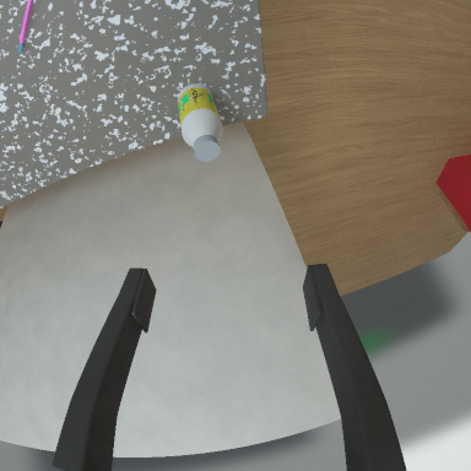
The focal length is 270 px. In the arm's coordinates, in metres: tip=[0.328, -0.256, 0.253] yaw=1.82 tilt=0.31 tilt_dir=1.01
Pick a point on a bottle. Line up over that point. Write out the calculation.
Bottle: at (200, 122)
Spot straight below the gripper: (181, 63)
Offset right in the image ≈ 0.010 m
Offset up in the image ≈ -0.043 m
Image right, in the arm's axes = (cos(yaw), sin(yaw)) = (cos(1.82), sin(1.82)) = (-0.247, 0.969)
Image up, in the arm's axes = (-sin(yaw), cos(yaw)) = (-0.969, -0.247)
Move = offset right * image right + offset up * image up = 0.010 * (-0.247, 0.969) + (-0.043) * (-0.969, -0.247) = (0.039, 0.020) m
Target = tip + move = (0.328, -0.256) + (0.039, 0.020) = (0.367, -0.236) m
Length of the move = sqrt(0.039^2 + 0.020^2) = 0.044 m
Lined up to begin with (within 0.02 m)? 0.044 >= 0.02, so no
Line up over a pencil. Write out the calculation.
Pencil: at (25, 26)
Spot straight below the gripper: (181, 63)
Offset right in the image ≈ -0.196 m
Offset up in the image ≈ 0.129 m
Image right, in the arm's axes = (cos(yaw), sin(yaw)) = (cos(1.82), sin(1.82)) = (-0.247, 0.969)
Image up, in the arm's axes = (-sin(yaw), cos(yaw)) = (-0.969, -0.247)
Move = offset right * image right + offset up * image up = -0.196 * (-0.247, 0.969) + 0.129 * (-0.969, -0.247) = (-0.077, -0.222) m
Target = tip + move = (0.328, -0.256) + (-0.077, -0.222) = (0.251, -0.478) m
Length of the move = sqrt((-0.077)^2 + (-0.222)^2) = 0.235 m
Lined up to begin with (within 0.02 m)? 0.235 >= 0.02, so no
